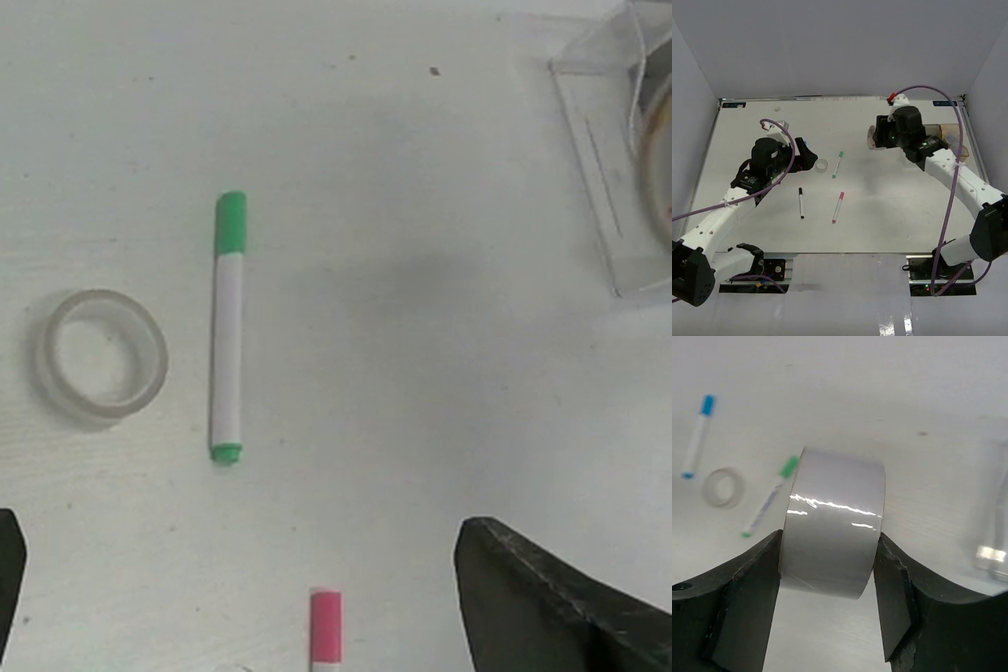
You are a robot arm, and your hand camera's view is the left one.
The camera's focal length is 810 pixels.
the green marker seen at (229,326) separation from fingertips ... 8.3 inches.
